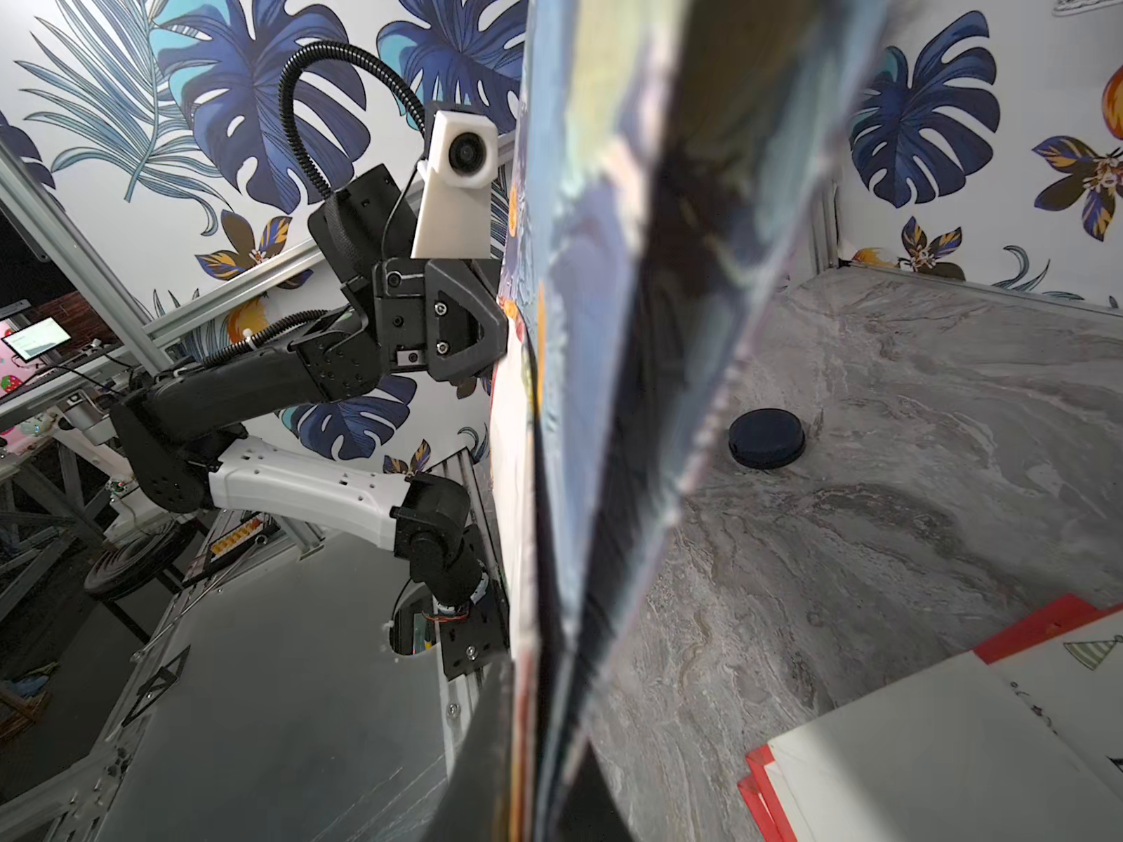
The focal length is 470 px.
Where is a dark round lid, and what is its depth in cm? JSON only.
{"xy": [767, 440], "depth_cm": 55.1}
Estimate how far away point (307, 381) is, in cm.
39.5
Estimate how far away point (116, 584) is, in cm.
138.0
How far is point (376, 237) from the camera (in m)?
0.34
